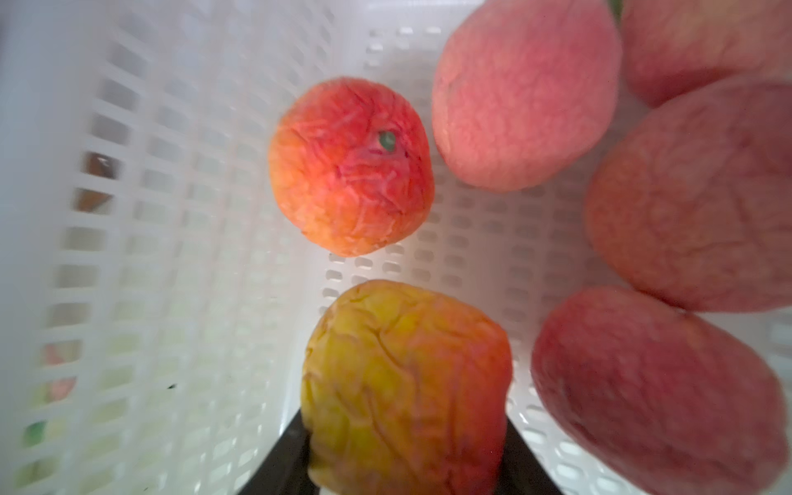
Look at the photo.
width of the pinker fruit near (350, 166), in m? 0.061 metres
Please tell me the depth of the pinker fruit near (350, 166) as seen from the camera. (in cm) 9.1 centimetres
